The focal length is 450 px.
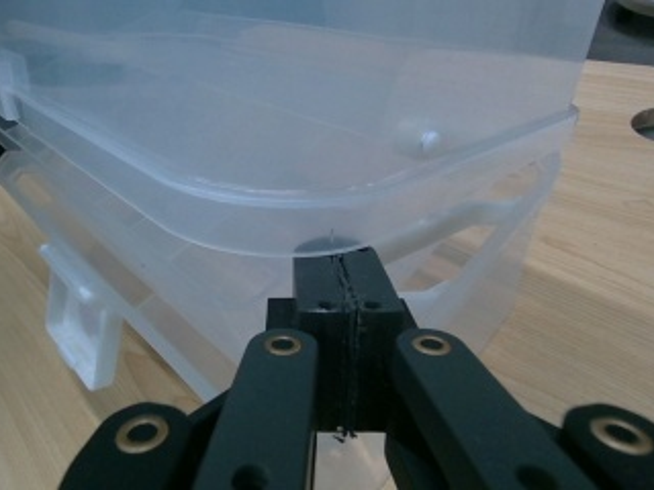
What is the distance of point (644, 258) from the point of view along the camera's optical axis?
27.6cm

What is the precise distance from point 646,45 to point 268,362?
1.90 metres

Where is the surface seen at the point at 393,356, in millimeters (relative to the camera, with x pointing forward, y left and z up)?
(78, -11, -19)

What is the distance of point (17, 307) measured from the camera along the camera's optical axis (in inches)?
13.41

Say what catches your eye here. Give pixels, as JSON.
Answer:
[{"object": "box", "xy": [270, 154]}]

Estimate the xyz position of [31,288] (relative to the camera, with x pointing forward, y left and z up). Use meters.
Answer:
(0.354, 0.248, -0.037)

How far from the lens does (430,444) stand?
0.06 metres

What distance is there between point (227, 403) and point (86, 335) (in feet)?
0.62

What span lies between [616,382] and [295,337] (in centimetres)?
21.7

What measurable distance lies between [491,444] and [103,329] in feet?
0.63

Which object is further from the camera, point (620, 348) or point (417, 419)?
point (620, 348)

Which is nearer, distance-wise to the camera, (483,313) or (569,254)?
(483,313)

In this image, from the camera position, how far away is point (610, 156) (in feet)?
1.13

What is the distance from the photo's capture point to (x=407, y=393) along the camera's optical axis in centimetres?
7.1

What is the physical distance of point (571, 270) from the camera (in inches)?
10.97

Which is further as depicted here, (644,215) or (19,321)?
(19,321)

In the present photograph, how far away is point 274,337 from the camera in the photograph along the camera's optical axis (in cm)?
7.7

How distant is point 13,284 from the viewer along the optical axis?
14.23 inches
